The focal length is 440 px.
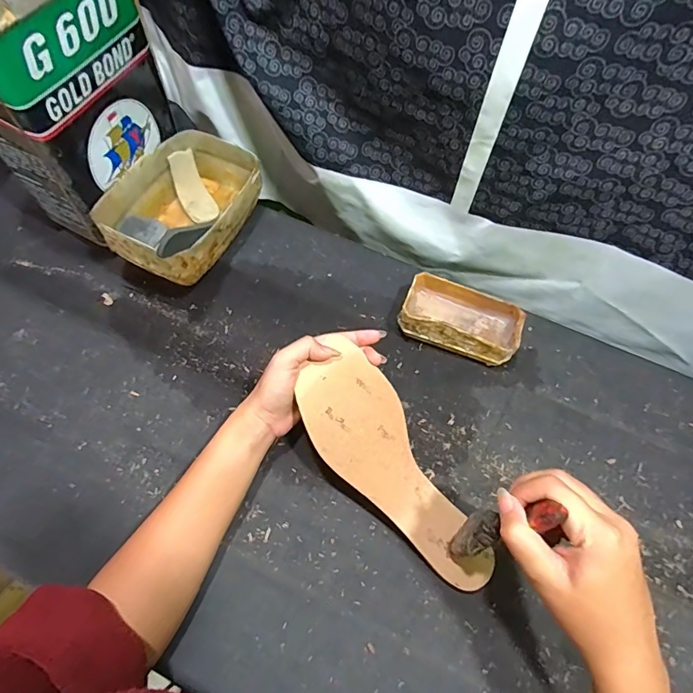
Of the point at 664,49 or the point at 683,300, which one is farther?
the point at 683,300

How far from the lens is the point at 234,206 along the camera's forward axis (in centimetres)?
49.8

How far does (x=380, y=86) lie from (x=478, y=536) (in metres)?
0.535

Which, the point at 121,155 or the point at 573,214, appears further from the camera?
the point at 573,214

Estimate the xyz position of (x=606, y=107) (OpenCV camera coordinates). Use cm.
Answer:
(29.2, -26.8, 49.9)

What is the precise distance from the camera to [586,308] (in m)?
0.769

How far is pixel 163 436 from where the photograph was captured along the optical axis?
1.410 ft

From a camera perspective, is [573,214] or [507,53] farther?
[573,214]

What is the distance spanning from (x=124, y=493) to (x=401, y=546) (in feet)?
0.838

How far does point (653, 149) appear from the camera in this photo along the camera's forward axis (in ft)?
1.726

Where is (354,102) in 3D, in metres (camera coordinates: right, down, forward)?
(0.011, -0.339, 0.617)

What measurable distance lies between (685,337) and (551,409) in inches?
15.88

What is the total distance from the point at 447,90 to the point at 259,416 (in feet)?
1.458

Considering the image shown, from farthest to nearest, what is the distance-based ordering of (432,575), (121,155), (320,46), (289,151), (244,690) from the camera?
(289,151)
(320,46)
(121,155)
(432,575)
(244,690)

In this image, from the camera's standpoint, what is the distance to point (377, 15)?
0.501 meters

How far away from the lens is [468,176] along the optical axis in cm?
61.9

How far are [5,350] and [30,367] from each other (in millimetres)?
38

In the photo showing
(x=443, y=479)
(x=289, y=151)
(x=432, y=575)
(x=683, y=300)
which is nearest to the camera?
(x=432, y=575)

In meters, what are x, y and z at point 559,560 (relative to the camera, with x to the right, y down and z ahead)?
(0.123, 0.123, 0.256)

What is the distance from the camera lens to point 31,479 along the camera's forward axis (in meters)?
0.406

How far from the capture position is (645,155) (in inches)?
21.04

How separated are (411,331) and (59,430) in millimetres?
364

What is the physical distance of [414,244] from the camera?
75.2cm
